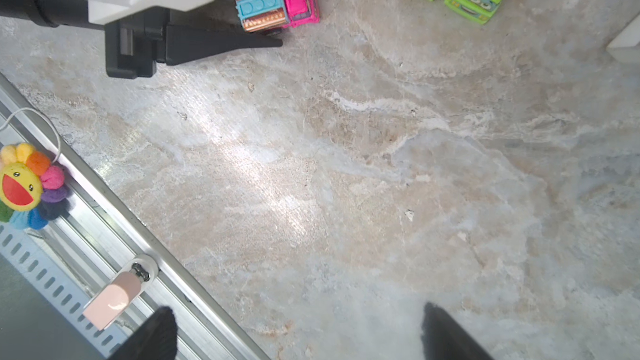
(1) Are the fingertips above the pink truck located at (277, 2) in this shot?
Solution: No.
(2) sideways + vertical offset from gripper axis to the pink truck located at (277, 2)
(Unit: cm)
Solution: 1.1 cm left, 7.2 cm up.
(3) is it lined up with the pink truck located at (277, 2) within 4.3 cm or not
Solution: No.
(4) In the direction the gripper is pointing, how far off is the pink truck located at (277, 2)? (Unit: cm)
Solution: 14.9 cm.
